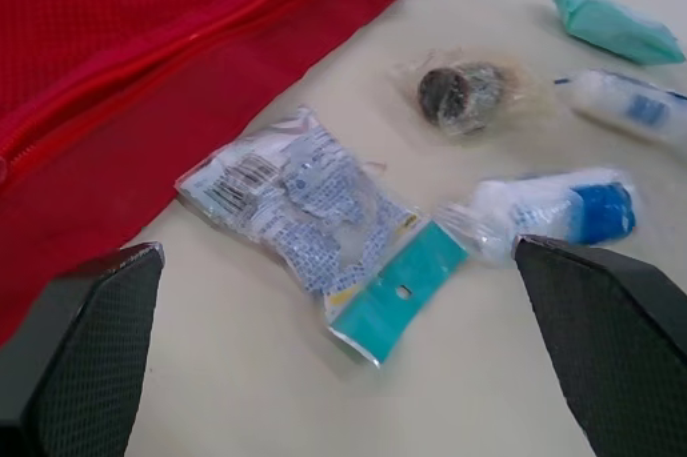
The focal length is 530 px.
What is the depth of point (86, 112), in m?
0.188
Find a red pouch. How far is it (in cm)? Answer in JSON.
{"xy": [70, 39], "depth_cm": 20.9}
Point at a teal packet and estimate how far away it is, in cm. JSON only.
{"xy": [594, 19], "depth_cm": 38.5}
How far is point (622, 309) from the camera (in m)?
0.070
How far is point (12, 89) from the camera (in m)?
0.186
